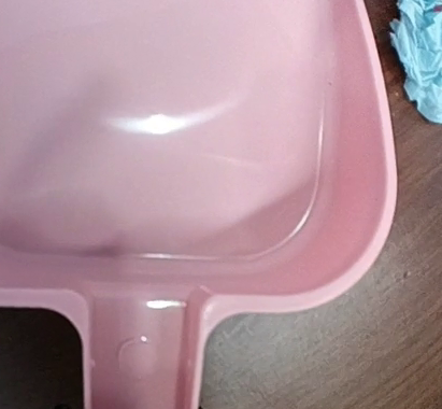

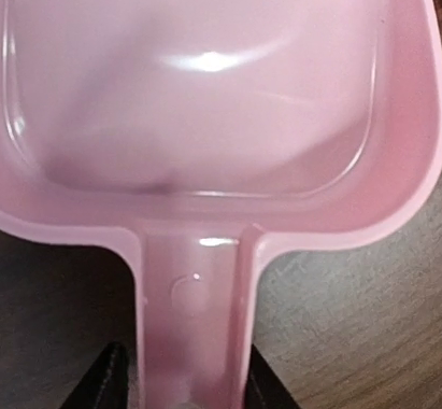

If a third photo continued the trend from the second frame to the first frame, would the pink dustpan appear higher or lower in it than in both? lower
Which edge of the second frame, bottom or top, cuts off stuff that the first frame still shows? top
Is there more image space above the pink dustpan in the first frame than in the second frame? yes
